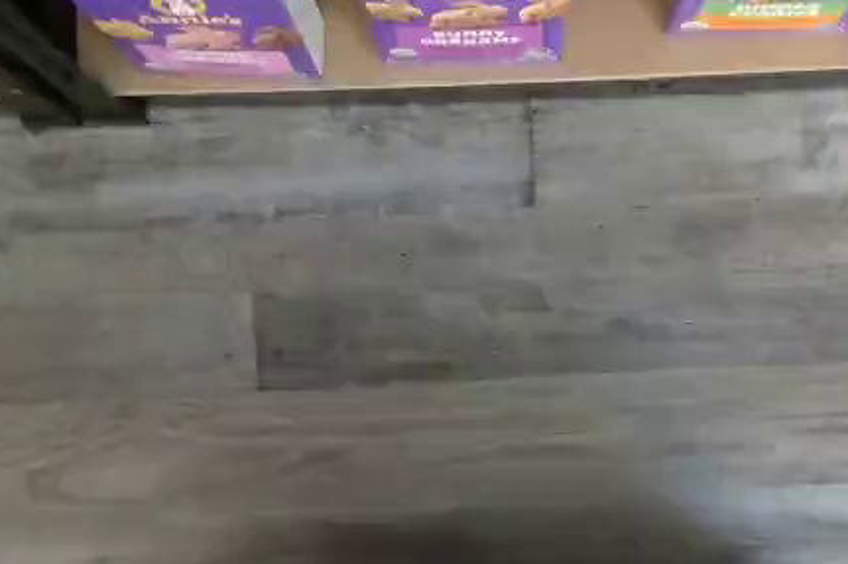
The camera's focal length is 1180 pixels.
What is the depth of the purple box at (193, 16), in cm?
77.6
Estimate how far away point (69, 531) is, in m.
0.998
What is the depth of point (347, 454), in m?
0.991
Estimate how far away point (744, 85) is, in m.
0.988
